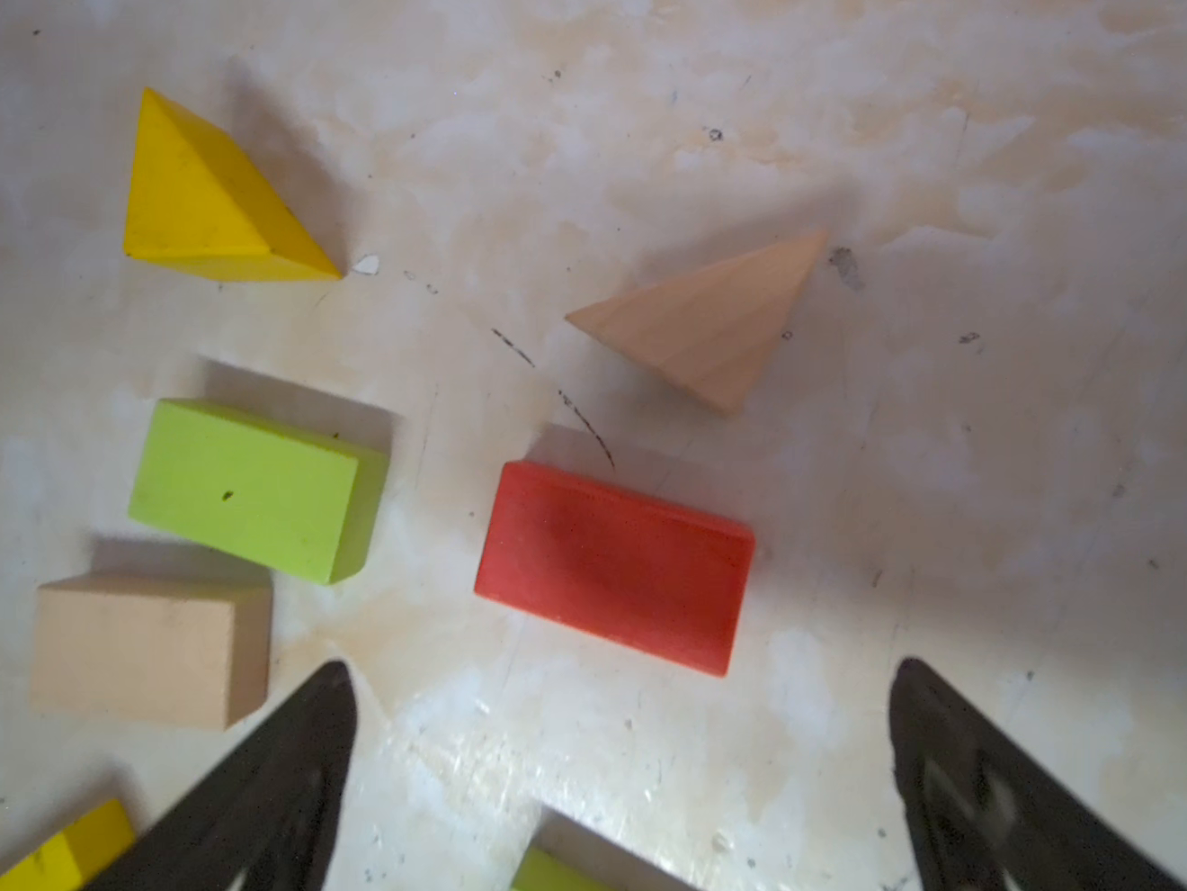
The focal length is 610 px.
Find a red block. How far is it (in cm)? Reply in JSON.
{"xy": [635, 567], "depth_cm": 13.5}
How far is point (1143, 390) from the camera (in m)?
0.135
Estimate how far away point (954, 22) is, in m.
0.150
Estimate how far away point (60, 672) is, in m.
0.155
